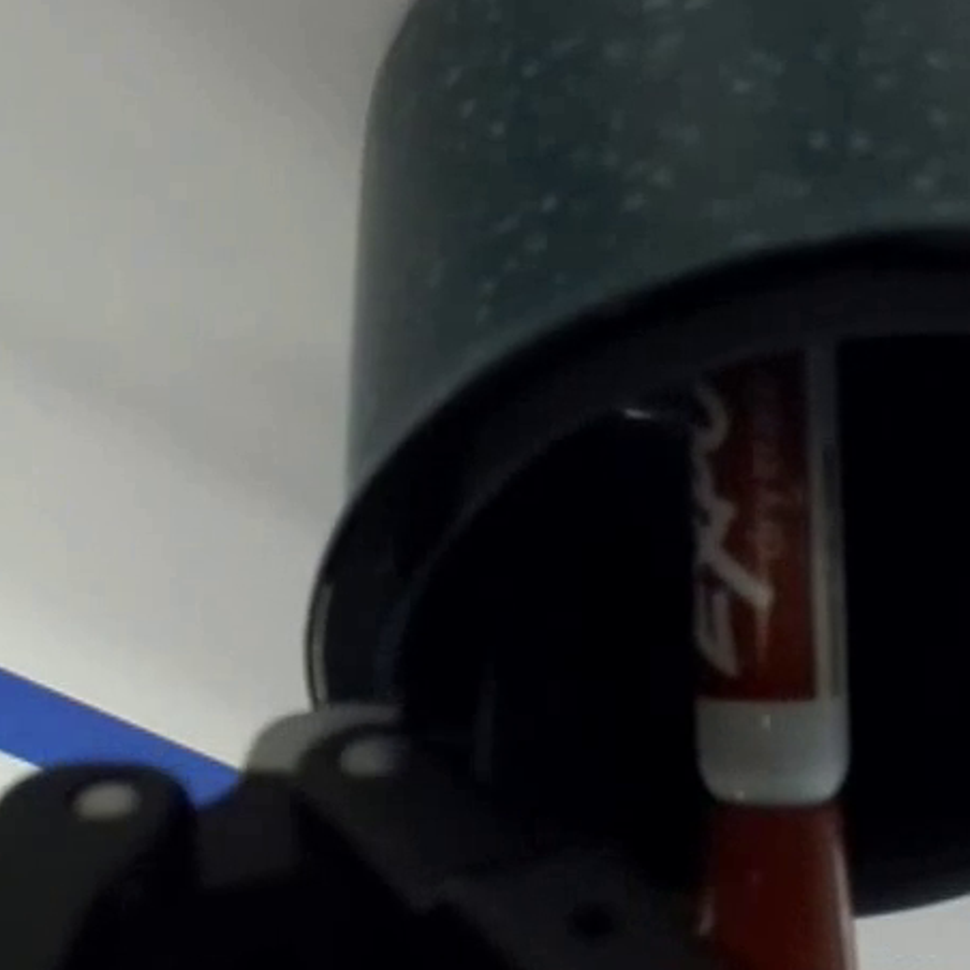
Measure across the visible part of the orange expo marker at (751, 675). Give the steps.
Real size ~ 1.4 cm
Edge pixels: (699, 677), (843, 673)
Apparent size = sqrt((843 - 699)**2 + (677 - 673)**2) = 144 px
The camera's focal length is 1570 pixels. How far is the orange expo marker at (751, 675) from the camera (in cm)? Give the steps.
Distance = focal length * real size / apparent size = 1570 * 1.4 / 144 = 15.3 cm
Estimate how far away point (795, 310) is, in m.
0.123
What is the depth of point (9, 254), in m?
0.224
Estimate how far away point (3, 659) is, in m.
0.290
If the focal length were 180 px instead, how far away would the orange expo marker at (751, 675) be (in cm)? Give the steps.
Distance = focal length * real size / apparent size = 180 * 1.4 / 144 = 1.7 cm
